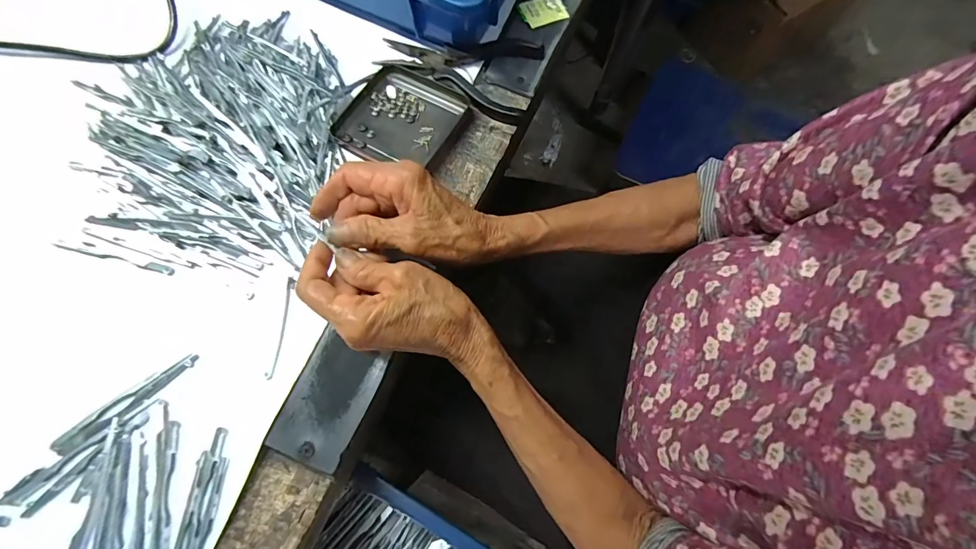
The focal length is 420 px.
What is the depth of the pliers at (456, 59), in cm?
39.6
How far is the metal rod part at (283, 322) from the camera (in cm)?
31.7
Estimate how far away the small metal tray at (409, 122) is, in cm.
38.1
